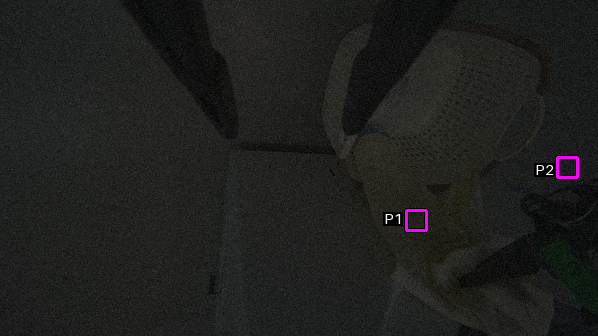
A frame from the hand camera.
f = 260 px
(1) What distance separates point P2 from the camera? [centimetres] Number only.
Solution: 74.9
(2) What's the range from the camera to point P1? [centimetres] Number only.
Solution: 32.7
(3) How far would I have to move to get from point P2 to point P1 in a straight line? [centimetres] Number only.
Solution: 76.1
